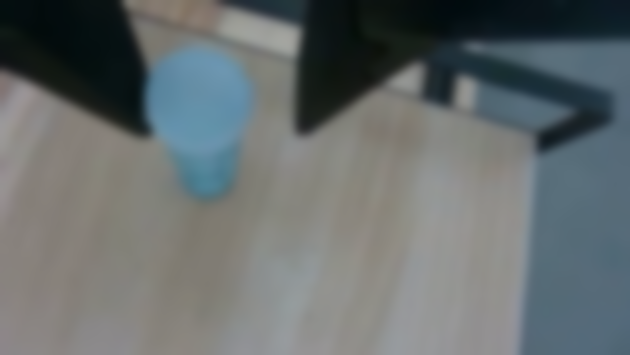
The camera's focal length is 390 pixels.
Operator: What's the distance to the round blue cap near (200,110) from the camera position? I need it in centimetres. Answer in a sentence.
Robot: The round blue cap near (200,110) lies at roughly 9.1 centimeters from the camera.
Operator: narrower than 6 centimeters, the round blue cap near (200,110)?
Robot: Yep.
